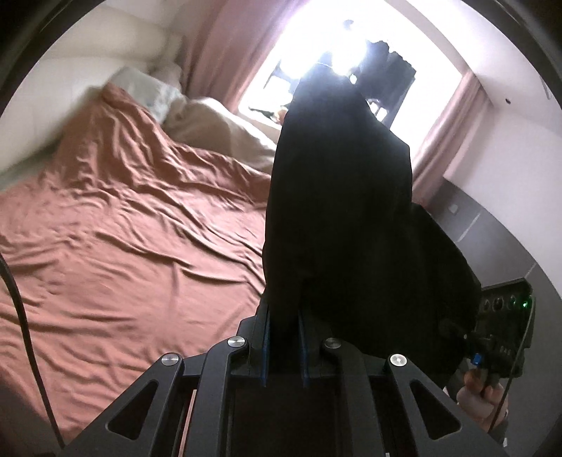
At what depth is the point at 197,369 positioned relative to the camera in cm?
6.5

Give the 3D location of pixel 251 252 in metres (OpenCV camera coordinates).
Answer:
(-0.088, 0.027, 0.608)

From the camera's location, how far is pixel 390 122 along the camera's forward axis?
1689 millimetres

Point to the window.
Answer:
(337, 53)

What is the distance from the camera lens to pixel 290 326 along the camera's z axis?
0.319ft

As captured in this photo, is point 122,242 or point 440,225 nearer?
point 122,242

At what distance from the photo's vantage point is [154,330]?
0.30m

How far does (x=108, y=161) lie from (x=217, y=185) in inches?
17.04

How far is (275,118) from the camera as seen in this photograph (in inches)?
66.21

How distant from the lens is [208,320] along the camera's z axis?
380 millimetres

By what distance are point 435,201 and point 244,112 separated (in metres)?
1.92

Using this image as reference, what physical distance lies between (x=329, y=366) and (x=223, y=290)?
41.9 centimetres

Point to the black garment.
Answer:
[337,211]

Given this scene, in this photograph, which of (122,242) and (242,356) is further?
(122,242)

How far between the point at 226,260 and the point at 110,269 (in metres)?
0.29

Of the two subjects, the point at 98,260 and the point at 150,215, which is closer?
the point at 98,260

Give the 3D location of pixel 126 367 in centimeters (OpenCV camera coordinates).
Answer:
(-24.0, 19.2, 22.7)

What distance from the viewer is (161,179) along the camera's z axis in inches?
25.49

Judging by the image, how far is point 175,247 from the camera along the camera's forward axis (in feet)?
1.58
